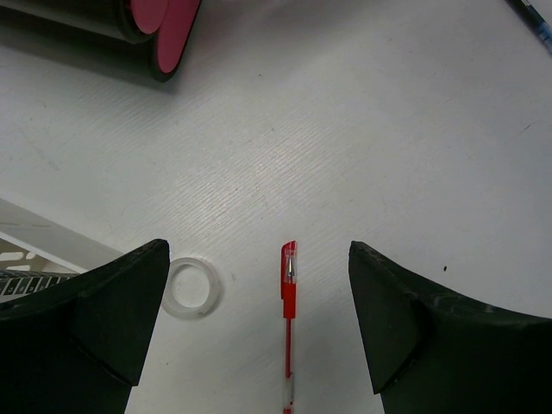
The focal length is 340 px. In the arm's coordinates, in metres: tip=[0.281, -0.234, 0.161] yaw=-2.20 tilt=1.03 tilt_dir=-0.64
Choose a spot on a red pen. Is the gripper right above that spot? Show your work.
Red pen: pixel (288, 275)
Spot straight below the gripper: (262, 253)
Gap right in the image: about 0.023 m
Gap up in the image: about -0.019 m
Image right, in the arm's axes = (cos(yaw), sin(yaw)) = (cos(-2.20), sin(-2.20)) = (-0.589, -0.808)
Image up, in the arm's axes = (-sin(yaw), cos(yaw)) = (0.808, -0.589)
Move = gap right * image right + gap up * image up = 0.023 * (-0.589, -0.808) + (-0.019) * (0.808, -0.589) = (-0.029, -0.007) m
New position = tip + move = (0.281, -0.234) + (-0.029, -0.007) = (0.252, -0.241) m
Distance to move = sqrt((-0.029)^2 + (-0.007)^2) = 0.030 m
Lined up (within 0.02 m)? 0.030 >= 0.02, so no
